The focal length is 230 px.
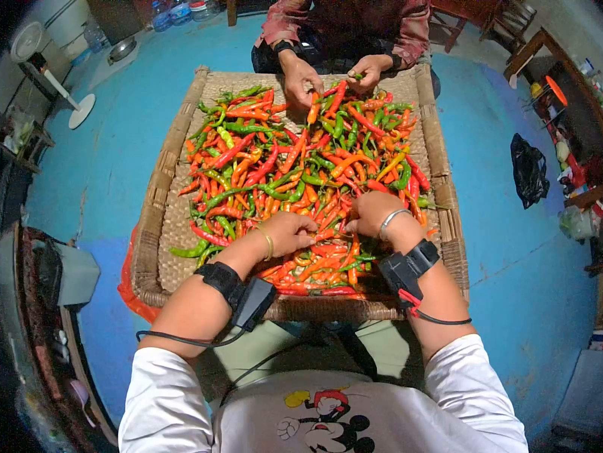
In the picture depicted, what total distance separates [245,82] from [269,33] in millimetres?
154

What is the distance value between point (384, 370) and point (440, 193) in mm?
343

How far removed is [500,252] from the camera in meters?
0.875

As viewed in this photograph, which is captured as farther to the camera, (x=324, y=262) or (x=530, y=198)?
(x=530, y=198)

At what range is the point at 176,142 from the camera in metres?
0.405

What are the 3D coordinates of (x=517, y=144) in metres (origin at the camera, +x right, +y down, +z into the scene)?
(1.457, -0.553, 0.983)

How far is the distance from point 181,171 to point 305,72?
0.325m

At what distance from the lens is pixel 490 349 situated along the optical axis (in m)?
0.955

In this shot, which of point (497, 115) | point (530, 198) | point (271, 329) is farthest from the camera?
point (497, 115)

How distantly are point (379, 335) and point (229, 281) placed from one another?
0.271 m

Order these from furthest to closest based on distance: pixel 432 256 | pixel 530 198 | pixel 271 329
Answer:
pixel 530 198
pixel 271 329
pixel 432 256

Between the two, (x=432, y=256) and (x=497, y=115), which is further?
(x=497, y=115)

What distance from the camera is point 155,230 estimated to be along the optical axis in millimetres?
341

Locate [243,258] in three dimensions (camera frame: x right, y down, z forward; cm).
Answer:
(-7.9, 4.2, 30.3)

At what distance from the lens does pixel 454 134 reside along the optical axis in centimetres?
100.6

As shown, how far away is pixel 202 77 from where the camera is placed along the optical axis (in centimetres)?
51.4

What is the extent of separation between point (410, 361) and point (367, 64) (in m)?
0.611

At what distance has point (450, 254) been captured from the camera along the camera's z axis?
1.148 ft

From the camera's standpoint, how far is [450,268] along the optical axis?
34.0 cm

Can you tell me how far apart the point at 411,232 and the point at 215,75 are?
642 mm

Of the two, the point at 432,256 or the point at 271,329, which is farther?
the point at 271,329

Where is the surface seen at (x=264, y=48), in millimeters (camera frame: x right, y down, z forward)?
(-102, -452, 461)

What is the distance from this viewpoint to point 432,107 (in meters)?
0.421
